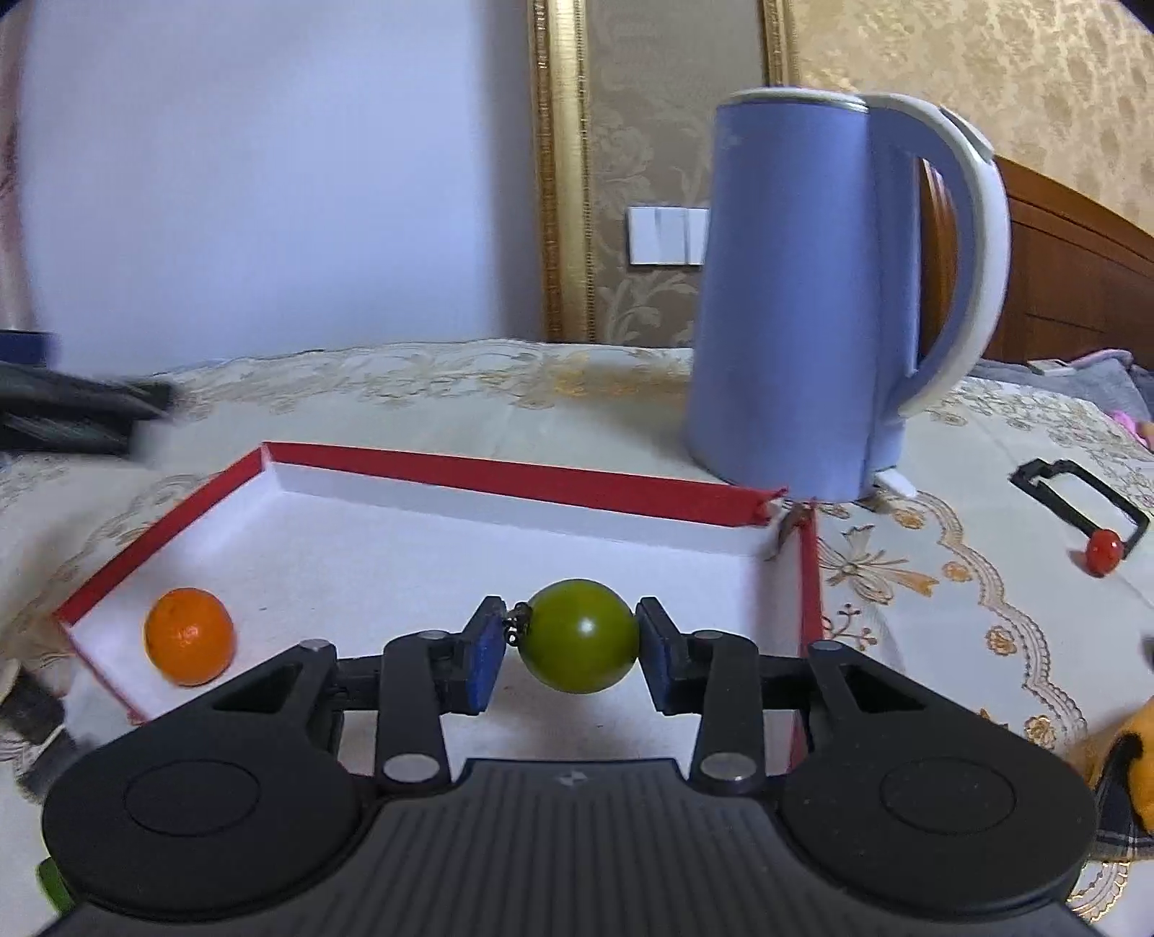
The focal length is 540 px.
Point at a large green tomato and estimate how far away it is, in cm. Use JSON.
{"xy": [578, 642], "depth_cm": 11.9}
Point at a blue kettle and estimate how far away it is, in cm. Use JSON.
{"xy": [807, 385], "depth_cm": 26.4}
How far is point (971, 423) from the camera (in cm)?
37.7
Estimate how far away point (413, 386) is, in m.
0.479
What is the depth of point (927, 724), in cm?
5.6
